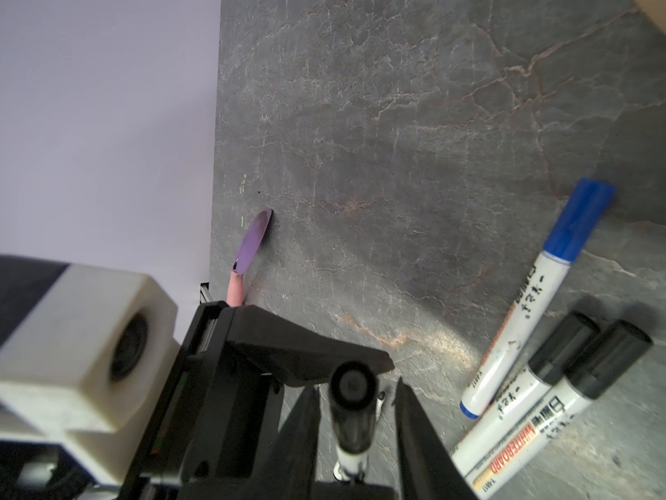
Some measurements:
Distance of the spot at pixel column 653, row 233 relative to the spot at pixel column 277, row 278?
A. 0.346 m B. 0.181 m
A
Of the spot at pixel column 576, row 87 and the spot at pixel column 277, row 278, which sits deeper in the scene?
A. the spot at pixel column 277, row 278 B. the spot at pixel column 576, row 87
A
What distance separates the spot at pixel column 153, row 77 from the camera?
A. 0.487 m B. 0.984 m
A
